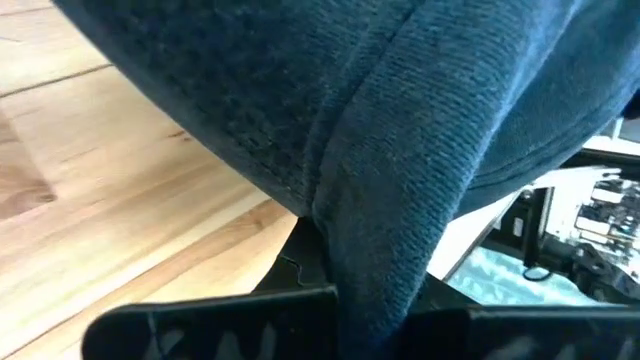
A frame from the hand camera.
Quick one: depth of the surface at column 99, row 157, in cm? approx. 12.7 cm
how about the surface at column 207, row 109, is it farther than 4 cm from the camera yes
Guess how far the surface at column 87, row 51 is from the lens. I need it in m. approx. 0.116 m
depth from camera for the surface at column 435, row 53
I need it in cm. approx. 7.2 cm
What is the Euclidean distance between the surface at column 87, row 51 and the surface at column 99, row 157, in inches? approx. 1.6 in
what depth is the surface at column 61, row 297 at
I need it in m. approx. 0.130 m
